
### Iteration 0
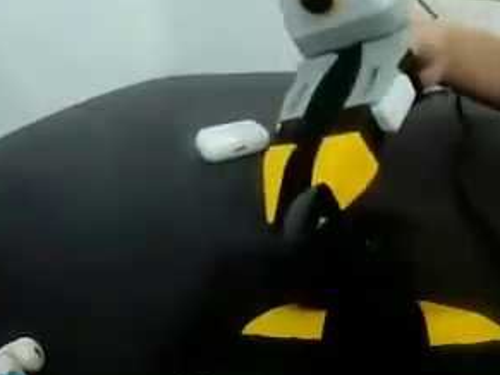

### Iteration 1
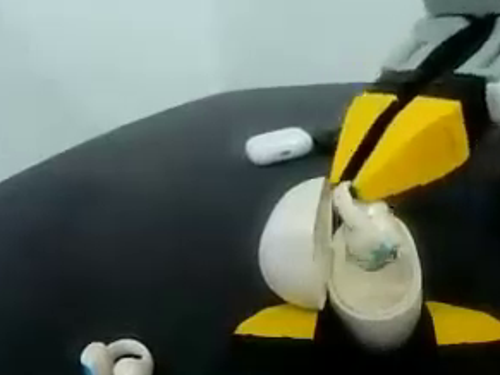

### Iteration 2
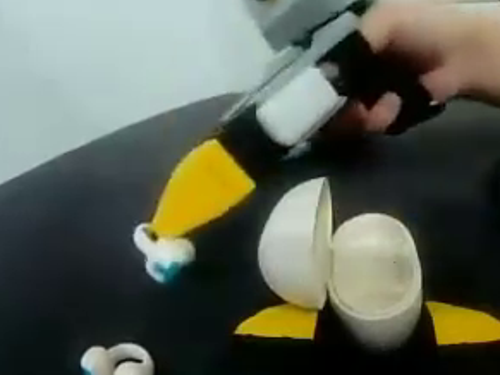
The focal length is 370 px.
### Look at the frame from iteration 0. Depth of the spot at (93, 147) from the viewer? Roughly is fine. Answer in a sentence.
The spot at (93, 147) appears at a camera distance of 37 cm.

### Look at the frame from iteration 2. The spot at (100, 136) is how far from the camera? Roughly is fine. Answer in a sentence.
Seen from the camera, the spot at (100, 136) lies at a depth of 65 cm.

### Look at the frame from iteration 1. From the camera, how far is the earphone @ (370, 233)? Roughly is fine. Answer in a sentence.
Relative to the camera, the earphone @ (370, 233) sits at a depth of 10 cm.

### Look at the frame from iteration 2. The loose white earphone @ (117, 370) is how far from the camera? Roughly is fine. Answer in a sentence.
The camera sees the loose white earphone @ (117, 370) at a depth of 11 cm.

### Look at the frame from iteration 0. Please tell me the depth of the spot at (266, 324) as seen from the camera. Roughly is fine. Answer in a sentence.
The camera depth at the spot at (266, 324) is 10 cm.

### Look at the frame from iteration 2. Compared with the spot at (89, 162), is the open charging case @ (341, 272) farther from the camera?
No.

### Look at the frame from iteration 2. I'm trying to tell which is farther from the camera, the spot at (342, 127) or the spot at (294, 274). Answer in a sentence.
As for the spot at (342, 127) and the spot at (294, 274), the farther away is the spot at (342, 127).

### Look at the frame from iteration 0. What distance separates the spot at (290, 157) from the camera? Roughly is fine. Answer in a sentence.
Seen from the camera, the spot at (290, 157) lies at a depth of 20 cm.

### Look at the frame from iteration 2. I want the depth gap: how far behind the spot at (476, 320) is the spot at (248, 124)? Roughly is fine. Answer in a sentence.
The additional distance from the camera to the spot at (248, 124), beyond the spot at (476, 320), is 7 cm.

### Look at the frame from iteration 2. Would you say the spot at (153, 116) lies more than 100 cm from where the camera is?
No.

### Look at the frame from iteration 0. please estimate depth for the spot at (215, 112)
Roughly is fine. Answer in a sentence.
The z-distance from the camera to the spot at (215, 112) is 43 cm.

